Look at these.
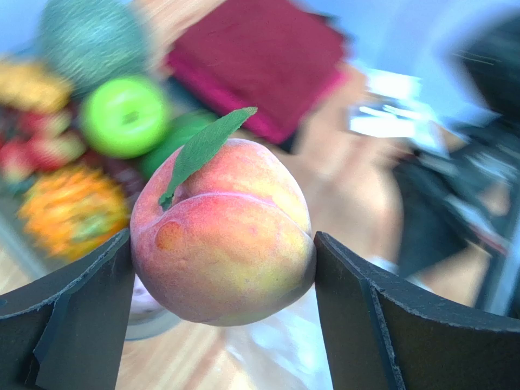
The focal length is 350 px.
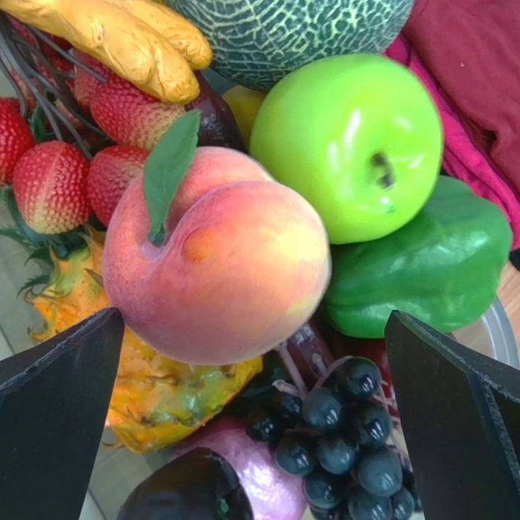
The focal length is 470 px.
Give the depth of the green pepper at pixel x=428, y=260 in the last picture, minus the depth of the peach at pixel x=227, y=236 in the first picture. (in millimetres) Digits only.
95
